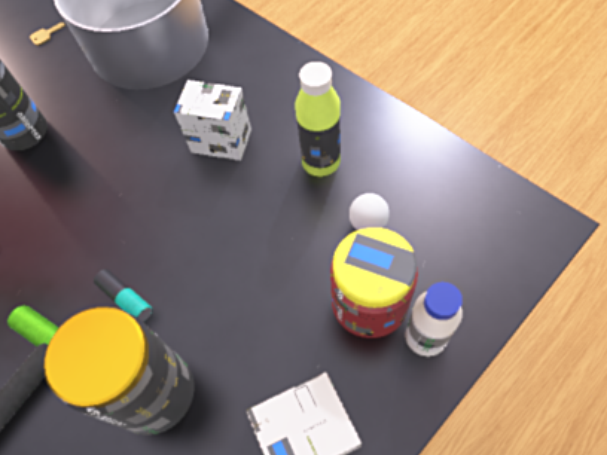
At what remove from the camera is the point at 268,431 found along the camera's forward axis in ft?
1.518

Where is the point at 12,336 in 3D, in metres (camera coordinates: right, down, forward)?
(-0.309, 0.117, 0.554)

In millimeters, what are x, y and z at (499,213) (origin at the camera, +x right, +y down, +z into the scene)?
(217, -14, 586)

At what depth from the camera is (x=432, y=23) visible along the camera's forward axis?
1611 millimetres

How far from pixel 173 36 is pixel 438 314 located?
470 mm

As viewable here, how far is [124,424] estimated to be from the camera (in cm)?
43.2

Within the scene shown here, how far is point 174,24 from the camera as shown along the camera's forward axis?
0.659 meters

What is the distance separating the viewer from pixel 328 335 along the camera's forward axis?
1.741ft

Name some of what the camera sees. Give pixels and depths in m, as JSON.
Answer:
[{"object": "jar", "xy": [372, 281], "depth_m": 0.453}, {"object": "box", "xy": [213, 119], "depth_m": 0.589}]

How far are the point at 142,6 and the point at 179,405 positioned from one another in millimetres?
582

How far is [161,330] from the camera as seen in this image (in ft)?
1.790

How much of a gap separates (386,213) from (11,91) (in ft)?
1.457

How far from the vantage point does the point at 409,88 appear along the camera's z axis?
149.5 centimetres

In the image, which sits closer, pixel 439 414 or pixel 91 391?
pixel 91 391

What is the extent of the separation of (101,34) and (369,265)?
0.426 meters

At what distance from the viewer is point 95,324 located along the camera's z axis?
40.3 cm
